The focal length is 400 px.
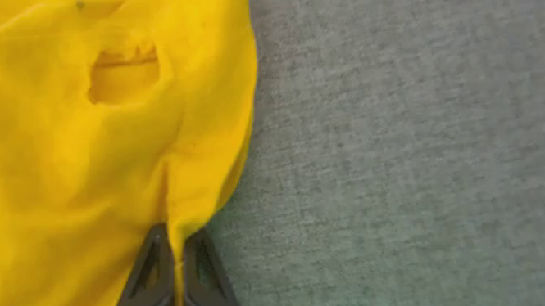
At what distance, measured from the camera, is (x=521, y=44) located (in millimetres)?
112

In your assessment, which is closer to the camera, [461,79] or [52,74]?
[52,74]

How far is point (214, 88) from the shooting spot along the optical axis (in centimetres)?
9.1

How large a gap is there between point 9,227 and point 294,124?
0.07 meters

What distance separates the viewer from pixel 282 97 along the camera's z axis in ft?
0.34

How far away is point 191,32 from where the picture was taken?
9.2 centimetres

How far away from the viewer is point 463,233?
0.10 meters

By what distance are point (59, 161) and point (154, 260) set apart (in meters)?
0.03

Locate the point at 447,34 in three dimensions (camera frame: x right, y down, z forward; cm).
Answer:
(4.1, -2.8, 11.0)

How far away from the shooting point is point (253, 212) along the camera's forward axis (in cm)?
9.6

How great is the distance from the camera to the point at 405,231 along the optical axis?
0.324 feet

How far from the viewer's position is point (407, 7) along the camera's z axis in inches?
4.38

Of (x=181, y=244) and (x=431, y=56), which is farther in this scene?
(x=431, y=56)

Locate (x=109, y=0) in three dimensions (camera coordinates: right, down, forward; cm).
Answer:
(-3.9, -3.7, 9.4)

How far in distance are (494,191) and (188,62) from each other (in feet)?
0.25

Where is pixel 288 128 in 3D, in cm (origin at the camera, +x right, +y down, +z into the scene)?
(0.4, -0.6, 10.1)

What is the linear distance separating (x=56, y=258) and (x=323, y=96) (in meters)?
0.07

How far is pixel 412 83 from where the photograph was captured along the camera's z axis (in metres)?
0.11

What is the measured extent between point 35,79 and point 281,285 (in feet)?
0.25
